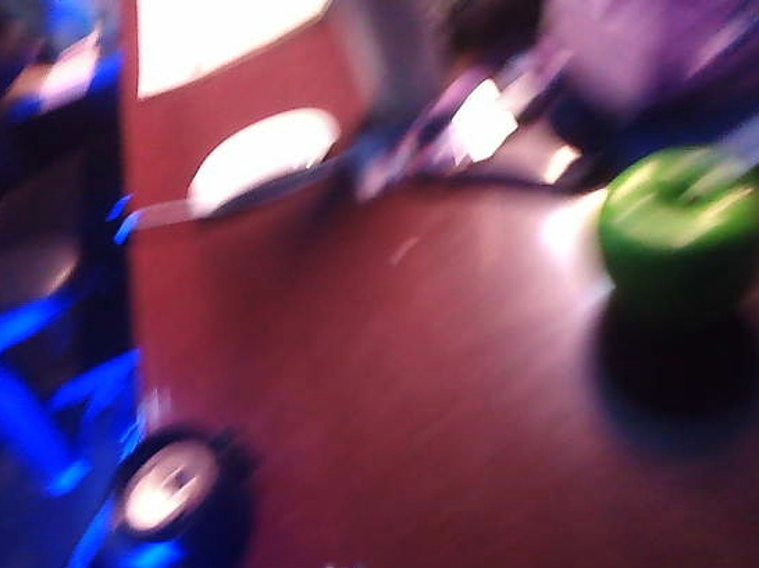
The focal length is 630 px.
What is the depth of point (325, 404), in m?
0.346
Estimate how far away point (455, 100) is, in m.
0.455
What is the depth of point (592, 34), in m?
0.381
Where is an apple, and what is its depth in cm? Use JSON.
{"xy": [683, 232], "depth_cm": 26.3}
